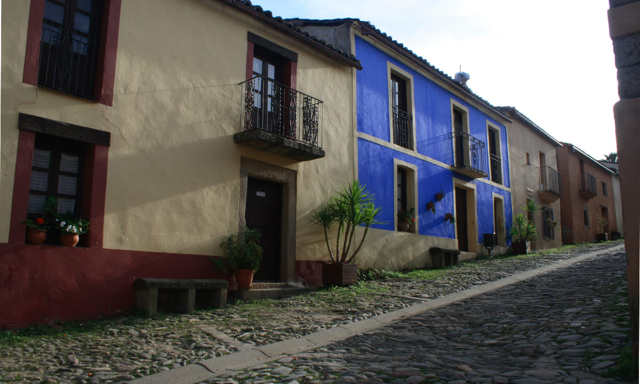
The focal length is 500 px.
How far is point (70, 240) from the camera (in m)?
6.730
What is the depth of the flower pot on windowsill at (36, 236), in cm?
647.7
